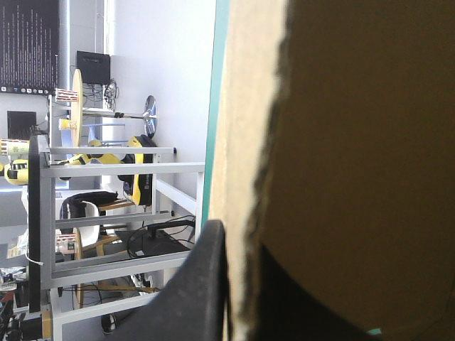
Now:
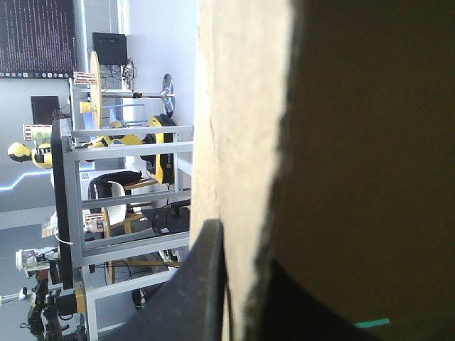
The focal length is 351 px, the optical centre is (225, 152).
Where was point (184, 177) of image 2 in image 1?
[162, 199]
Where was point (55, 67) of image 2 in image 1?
[35, 83]
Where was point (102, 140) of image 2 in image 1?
[80, 158]
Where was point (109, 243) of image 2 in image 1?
[80, 265]
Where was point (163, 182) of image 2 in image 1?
[140, 203]
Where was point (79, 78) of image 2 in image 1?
[60, 95]
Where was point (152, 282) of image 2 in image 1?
[124, 307]
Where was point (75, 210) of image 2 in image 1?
[48, 229]
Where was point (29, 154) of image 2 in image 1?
[2, 170]
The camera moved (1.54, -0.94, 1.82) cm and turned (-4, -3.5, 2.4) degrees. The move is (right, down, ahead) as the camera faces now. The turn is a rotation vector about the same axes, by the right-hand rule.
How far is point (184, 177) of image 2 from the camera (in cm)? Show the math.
In image 1: (162, 199)
Lens distortion: small
With the camera's turn undone = (162, 199) rotated by (4, 3.5, -2.4) degrees = (186, 176)
Shift in x = 186 - 184 = 2 px, too small to triangulate
Depth ~ 352.6 cm
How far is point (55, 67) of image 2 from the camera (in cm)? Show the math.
In image 1: (35, 83)
Lens distortion: small
With the camera's turn undone = (35, 83) rotated by (4, 3.5, -2.4) degrees = (56, 67)
Shift in x = 56 - 55 = 1 px, too small to triangulate
Depth ~ 518.6 cm
